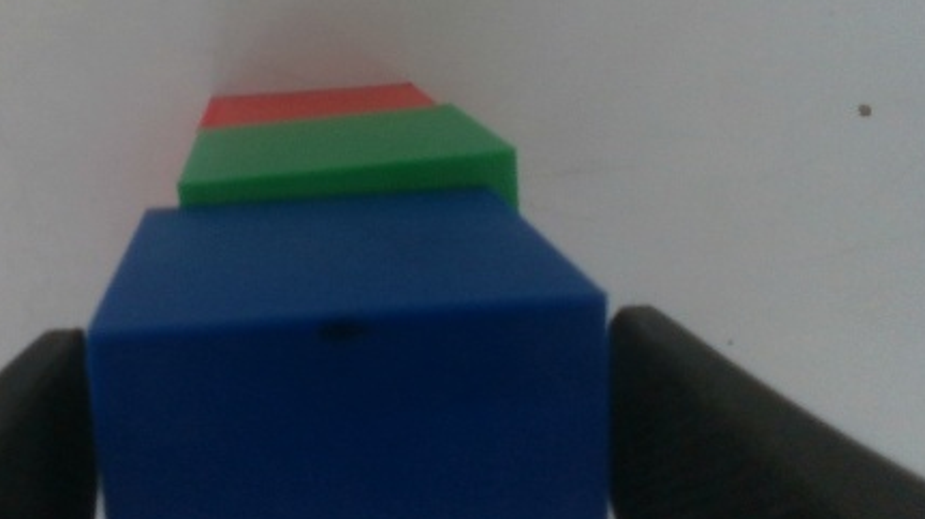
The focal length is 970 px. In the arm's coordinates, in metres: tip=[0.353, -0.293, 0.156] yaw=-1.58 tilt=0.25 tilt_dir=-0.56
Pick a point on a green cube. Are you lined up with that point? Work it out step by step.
Green cube: at (350, 157)
Where the gripper would land: (360, 399)
Gap right in the picture ≈ 0.009 m
Gap up in the picture ≈ 0.019 m
Picture right, in the arm's axes = (cos(yaw), sin(yaw)) = (cos(-1.58), sin(-1.58)) = (-0.009, -1.000)
Picture up, in the arm's axes = (-sin(yaw), cos(yaw)) = (1.000, -0.009)
Move = gap right · picture right + gap up · picture up = 0.009 · (-0.009, -1.000) + 0.019 · (1.000, -0.009) = (0.019, -0.009) m
Goal = tip + move = (0.353, -0.293) + (0.019, -0.009) = (0.372, -0.302) m
Length of the move = √(0.019² + (-0.009)²) = 0.021 m
Lined up (within 0.02 m)? 0.021 ≥ 0.02, so no
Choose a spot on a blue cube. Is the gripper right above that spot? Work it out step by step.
Blue cube: at (346, 382)
Where the gripper would land: (360, 399)
Gap right in the picture ≈ -0.002 m
Gap up in the picture ≈ 0.004 m
Picture right, in the arm's axes = (cos(yaw), sin(yaw)) = (cos(-1.58), sin(-1.58)) = (-0.009, -1.000)
Picture up, in the arm's axes = (-sin(yaw), cos(yaw)) = (1.000, -0.009)
Move = gap right · picture right + gap up · picture up = -0.002 · (-0.009, -1.000) + 0.004 · (1.000, -0.009) = (0.004, 0.002) m
Goal = tip + move = (0.353, -0.293) + (0.004, 0.002) = (0.357, -0.291) m
Length of the move = √(0.004² + 0.002²) = 0.004 m
Lined up (within 0.02 m)? 0.004 < 0.02, so yes
